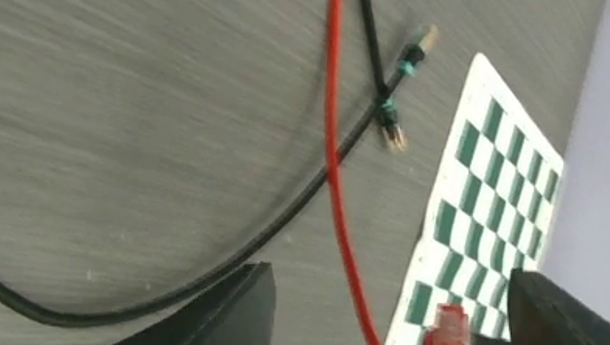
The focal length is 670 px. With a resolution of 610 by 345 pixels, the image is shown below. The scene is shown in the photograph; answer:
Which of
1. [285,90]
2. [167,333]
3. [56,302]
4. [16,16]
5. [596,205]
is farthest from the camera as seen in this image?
[596,205]

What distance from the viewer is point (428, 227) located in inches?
22.10

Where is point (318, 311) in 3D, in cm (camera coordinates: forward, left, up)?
(45.6, -1.0, -9.5)

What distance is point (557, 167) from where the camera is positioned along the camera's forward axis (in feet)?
2.663

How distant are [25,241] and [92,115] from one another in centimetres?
5.8

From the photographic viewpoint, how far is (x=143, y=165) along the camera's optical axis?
1.071 ft

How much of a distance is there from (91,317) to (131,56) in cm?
11.7

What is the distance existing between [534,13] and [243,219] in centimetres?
42.8

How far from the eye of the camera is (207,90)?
34.8 cm

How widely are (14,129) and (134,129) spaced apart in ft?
0.180

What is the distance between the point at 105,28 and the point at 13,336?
0.133 meters

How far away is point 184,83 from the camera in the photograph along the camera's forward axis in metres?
0.336

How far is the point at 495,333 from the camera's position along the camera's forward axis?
740 millimetres

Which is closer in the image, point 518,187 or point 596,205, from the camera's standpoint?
point 518,187

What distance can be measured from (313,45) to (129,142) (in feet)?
0.444

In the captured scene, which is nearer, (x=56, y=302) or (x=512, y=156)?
(x=56, y=302)

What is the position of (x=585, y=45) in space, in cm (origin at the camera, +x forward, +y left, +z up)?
(81.3, -35.4, 16.1)

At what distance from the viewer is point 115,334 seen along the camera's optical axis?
0.330 m

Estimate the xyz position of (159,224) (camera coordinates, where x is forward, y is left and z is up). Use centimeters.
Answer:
(33.9, 6.9, -2.6)

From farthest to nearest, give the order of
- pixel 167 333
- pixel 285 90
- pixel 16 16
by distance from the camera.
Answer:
1. pixel 285 90
2. pixel 16 16
3. pixel 167 333

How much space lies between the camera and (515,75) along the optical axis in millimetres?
651

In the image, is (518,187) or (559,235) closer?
(518,187)

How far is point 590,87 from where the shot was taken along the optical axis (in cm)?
85.4
